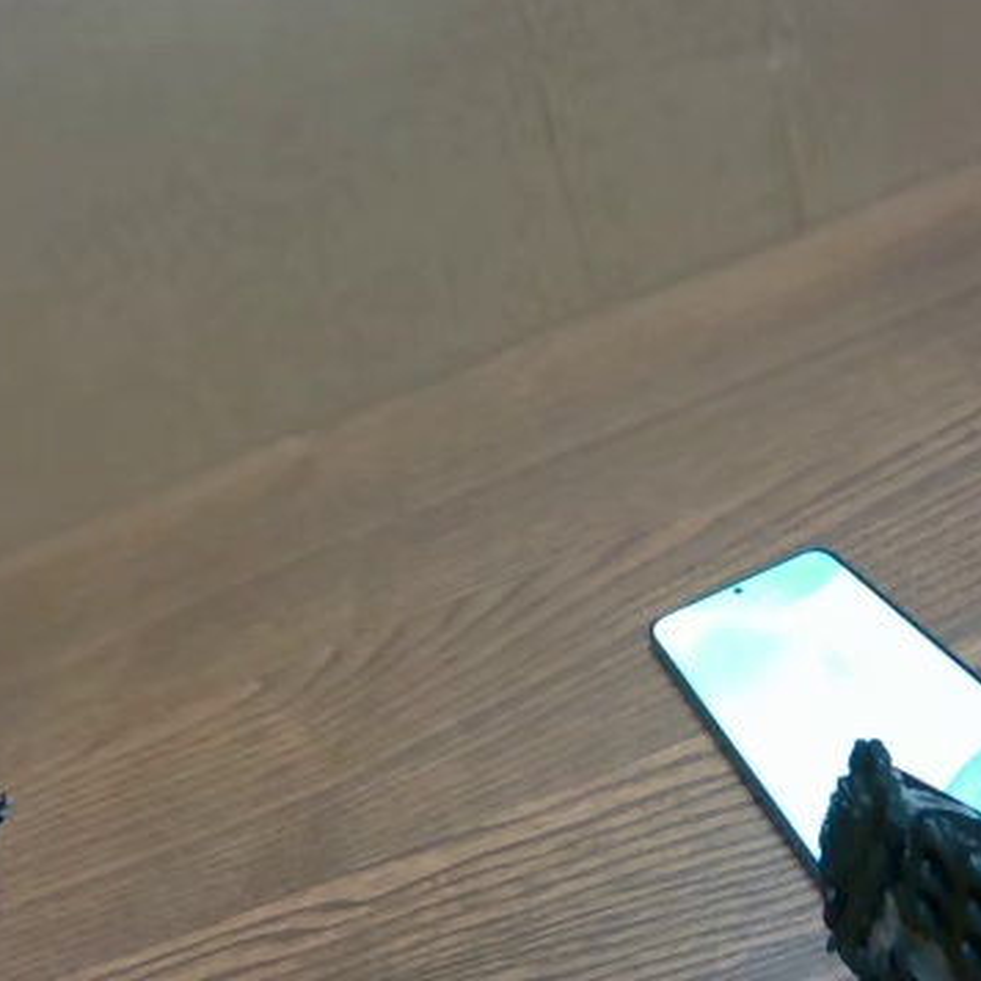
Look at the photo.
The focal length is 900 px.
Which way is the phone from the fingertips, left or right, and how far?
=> 5.1 inches right.
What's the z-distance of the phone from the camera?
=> 11.4 inches.
